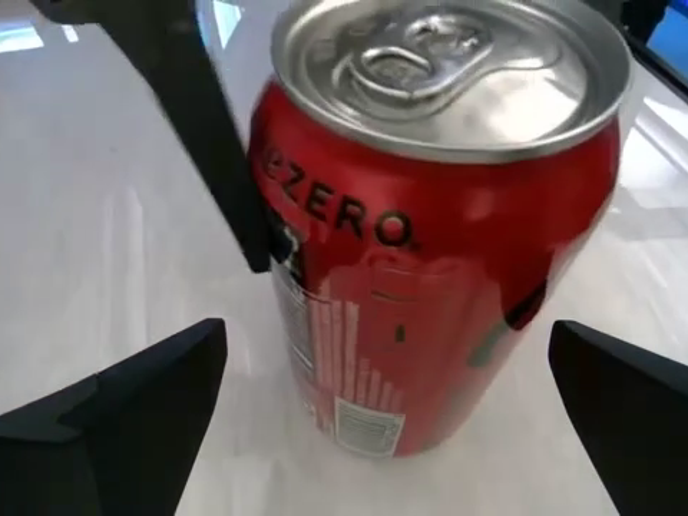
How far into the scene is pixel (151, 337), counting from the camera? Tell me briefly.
It's about 17.8 cm away.

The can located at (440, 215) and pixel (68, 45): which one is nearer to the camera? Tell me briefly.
That would be the can located at (440, 215).

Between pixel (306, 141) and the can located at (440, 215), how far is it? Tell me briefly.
roughly 2.4 cm

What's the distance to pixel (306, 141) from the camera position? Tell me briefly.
Close to 7.3 cm.

